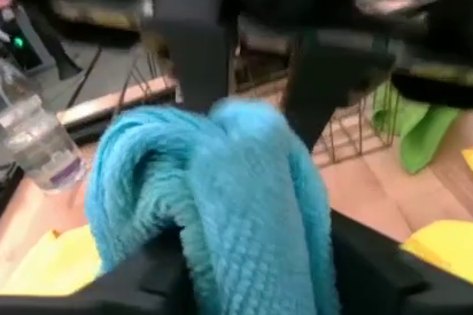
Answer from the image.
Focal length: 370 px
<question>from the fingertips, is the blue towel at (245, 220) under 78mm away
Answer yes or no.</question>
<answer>yes</answer>
